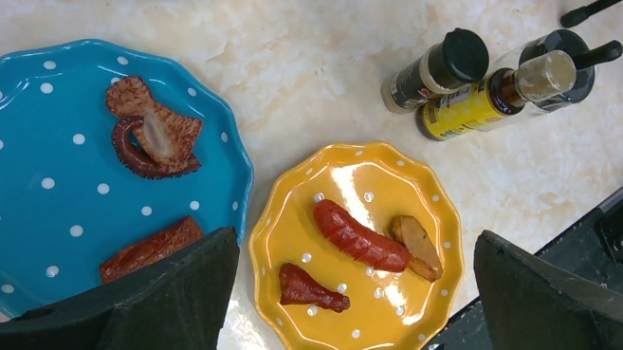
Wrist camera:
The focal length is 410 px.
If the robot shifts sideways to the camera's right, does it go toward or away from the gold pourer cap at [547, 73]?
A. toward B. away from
A
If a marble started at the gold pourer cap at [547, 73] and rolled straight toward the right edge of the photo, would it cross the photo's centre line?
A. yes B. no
B
